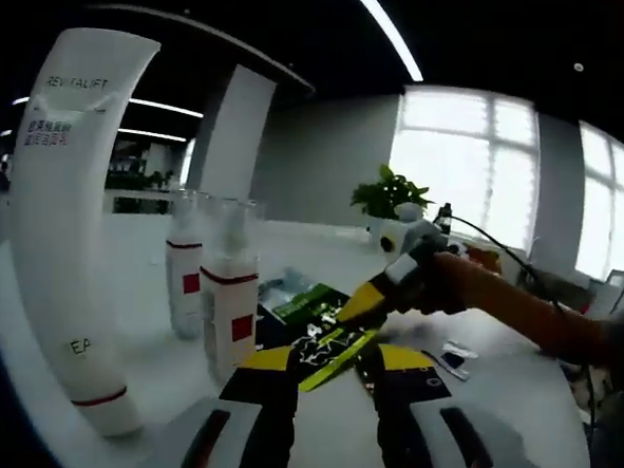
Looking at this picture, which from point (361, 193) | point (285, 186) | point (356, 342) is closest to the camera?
point (356, 342)

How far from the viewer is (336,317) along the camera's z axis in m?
0.217

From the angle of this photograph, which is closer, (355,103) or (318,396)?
(318,396)

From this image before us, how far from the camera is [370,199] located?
38.43 inches

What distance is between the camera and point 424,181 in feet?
7.020

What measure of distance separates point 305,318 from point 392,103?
9.486ft

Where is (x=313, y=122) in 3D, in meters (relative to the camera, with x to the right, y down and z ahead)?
(-0.011, -1.681, 3.075)

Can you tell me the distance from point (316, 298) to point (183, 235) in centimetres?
15.5

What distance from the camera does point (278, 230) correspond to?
2.842 ft

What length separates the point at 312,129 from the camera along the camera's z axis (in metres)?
3.079

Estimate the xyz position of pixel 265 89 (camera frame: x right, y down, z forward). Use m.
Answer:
(-0.675, -1.983, 2.572)

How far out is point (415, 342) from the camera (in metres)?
0.207

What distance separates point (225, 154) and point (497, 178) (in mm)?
3055

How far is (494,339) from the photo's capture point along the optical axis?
0.674 ft

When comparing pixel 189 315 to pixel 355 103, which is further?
pixel 355 103

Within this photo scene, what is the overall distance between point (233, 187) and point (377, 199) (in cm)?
221.9

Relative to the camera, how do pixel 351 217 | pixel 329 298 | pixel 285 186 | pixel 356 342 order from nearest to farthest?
pixel 356 342 < pixel 329 298 < pixel 351 217 < pixel 285 186

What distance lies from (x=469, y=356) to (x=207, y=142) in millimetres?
2910

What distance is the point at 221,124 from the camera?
91.16 inches

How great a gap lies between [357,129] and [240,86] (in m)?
1.629

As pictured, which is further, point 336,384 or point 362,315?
point 362,315

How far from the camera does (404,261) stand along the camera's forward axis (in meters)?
0.209

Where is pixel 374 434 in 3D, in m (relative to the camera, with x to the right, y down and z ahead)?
(0.035, 0.121, 0.091)
